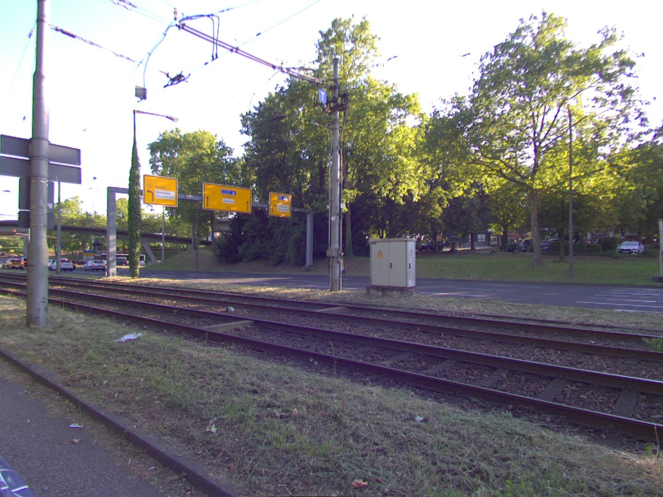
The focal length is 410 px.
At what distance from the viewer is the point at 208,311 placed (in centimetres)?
1150

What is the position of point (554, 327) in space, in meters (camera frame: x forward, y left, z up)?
(8.36, -4.39, -1.51)

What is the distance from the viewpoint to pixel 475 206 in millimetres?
54064

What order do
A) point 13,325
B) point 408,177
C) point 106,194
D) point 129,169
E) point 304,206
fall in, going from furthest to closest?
point 304,206
point 408,177
point 106,194
point 129,169
point 13,325

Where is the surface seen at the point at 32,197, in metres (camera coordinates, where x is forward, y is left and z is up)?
(7.55, 5.63, 0.93)

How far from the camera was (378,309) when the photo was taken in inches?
433

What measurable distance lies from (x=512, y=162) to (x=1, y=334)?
30.4 meters

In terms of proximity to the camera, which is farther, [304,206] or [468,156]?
[304,206]

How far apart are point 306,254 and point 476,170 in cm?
1672

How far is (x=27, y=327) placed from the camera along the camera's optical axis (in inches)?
291

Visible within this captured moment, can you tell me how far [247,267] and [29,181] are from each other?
39.5 m

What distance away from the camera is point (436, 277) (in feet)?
97.9

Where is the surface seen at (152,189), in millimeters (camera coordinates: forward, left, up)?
(27971, 12363, 3921)

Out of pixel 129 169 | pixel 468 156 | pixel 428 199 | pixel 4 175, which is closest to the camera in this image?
pixel 4 175

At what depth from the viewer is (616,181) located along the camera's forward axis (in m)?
28.2

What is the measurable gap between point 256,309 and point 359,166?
1248 inches

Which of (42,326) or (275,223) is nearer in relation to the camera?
(42,326)

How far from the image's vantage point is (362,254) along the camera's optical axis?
42.7m

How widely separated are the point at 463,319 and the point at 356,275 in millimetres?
24485

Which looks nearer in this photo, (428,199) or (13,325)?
(13,325)

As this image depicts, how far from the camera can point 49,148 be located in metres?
7.97

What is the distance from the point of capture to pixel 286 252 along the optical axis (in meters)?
44.8

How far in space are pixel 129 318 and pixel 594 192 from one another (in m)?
30.2
